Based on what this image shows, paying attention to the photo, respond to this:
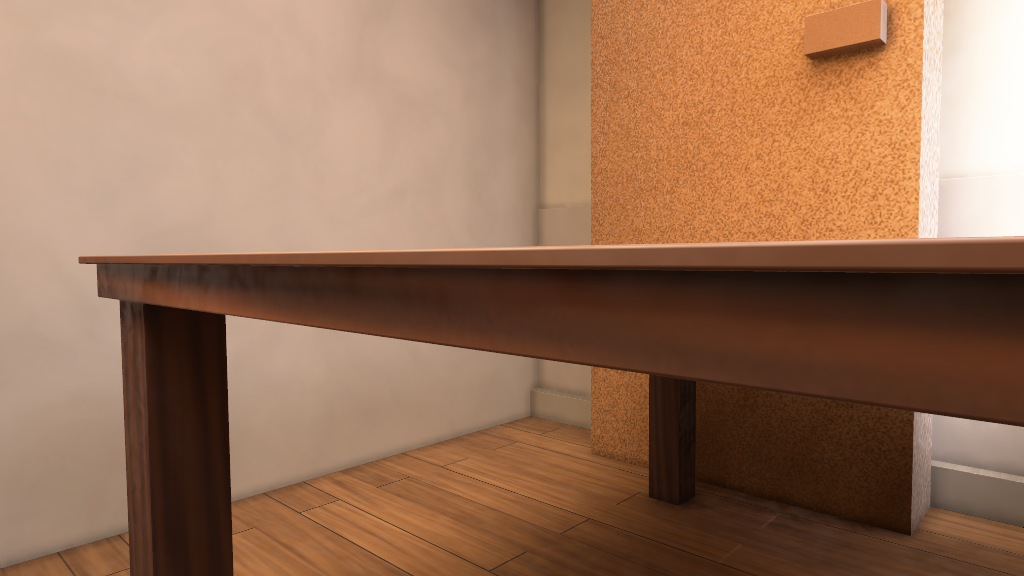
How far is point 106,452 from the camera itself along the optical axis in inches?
63.41

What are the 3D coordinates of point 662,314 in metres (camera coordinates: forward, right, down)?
(0.258, 0.062, 0.011)

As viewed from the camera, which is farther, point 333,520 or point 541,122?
point 541,122

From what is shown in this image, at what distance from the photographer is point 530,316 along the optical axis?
309 mm

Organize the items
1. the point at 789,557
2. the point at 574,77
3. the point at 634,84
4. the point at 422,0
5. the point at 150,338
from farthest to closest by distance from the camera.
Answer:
the point at 574,77
the point at 422,0
the point at 634,84
the point at 789,557
the point at 150,338

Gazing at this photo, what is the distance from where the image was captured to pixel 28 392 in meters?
1.489

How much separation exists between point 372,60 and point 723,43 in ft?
3.781

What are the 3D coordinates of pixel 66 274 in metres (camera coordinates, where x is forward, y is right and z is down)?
(1.537, -1.095, -0.033)

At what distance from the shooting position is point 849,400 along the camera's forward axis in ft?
0.694

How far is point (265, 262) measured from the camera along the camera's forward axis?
45.7 cm

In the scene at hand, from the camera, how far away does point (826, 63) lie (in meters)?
1.684

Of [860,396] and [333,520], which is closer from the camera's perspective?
[860,396]

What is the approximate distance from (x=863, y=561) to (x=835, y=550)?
0.219ft

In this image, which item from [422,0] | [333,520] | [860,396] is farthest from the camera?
[422,0]

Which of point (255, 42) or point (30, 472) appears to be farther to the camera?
point (255, 42)

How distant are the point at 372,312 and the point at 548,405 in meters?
2.408

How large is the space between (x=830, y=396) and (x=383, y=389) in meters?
2.121

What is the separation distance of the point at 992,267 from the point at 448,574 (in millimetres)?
1441

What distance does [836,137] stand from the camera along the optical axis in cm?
167.4

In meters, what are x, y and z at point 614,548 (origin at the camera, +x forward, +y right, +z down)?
(1.541, 0.252, 0.642)

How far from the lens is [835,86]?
167.1 cm

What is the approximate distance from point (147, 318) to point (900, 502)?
1749 millimetres

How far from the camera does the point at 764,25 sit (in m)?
1.791
